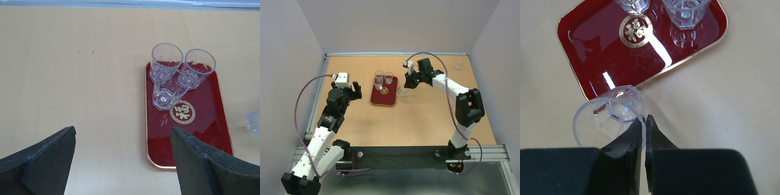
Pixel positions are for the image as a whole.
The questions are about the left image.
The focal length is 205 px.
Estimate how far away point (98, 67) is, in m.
0.461
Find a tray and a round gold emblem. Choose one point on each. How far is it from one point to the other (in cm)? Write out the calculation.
Tray: at (203, 129), depth ≈ 41.3 cm
Round gold emblem: at (182, 111), depth ≈ 42.7 cm
Gap across the image ≈ 5.3 cm
Depth gap = 42.7 - 41.3 = 1.4 cm
Total distance = √(gap across the image² + depth gap²) = √(5.3² + 1.4²) = 5.5 cm
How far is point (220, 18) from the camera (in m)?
0.580
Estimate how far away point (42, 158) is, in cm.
9.4
